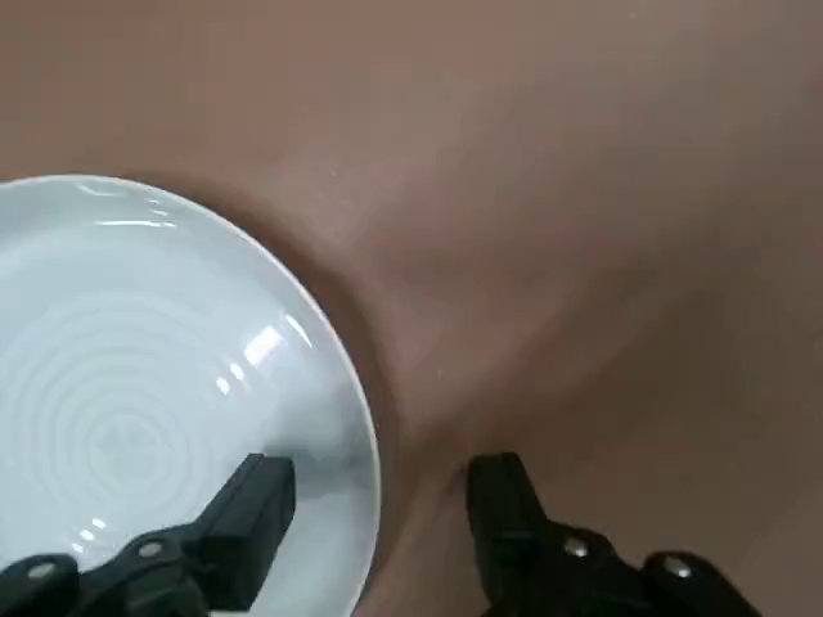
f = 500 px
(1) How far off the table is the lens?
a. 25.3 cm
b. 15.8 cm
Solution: b. 15.8 cm
